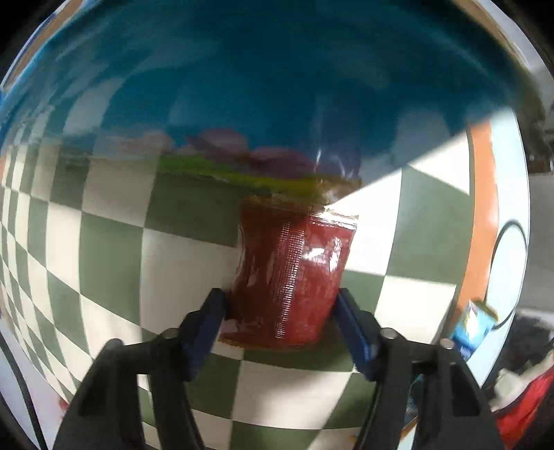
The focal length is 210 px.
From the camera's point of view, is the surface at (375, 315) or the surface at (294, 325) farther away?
the surface at (375, 315)
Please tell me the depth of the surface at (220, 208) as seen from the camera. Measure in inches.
4.7 inches
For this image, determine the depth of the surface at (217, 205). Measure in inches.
4.7 inches
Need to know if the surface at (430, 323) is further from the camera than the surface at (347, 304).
yes
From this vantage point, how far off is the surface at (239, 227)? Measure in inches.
4.1 inches
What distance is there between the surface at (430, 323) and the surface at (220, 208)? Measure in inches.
6.8 inches
